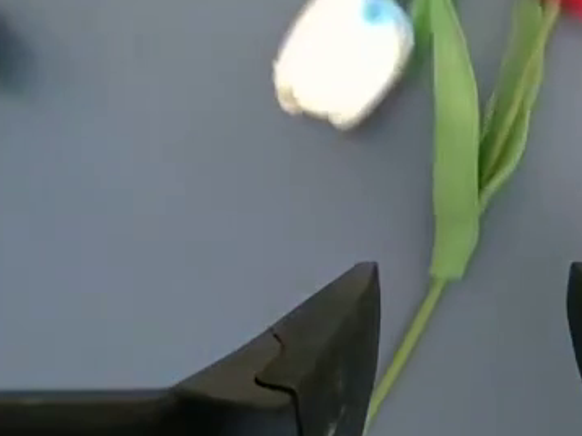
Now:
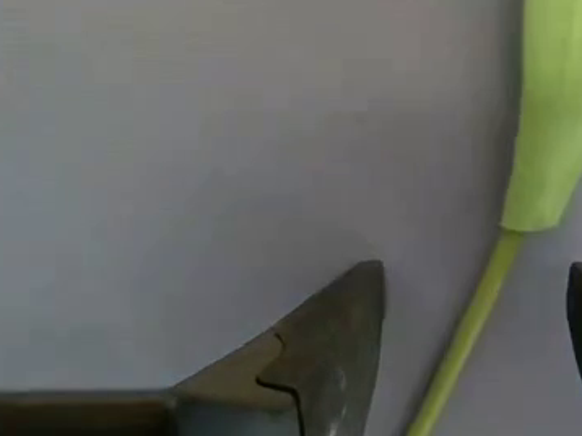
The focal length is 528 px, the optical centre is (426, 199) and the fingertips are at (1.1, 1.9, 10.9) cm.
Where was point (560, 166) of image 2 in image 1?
[459, 246]
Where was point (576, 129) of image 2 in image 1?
[465, 228]
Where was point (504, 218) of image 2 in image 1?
[434, 271]
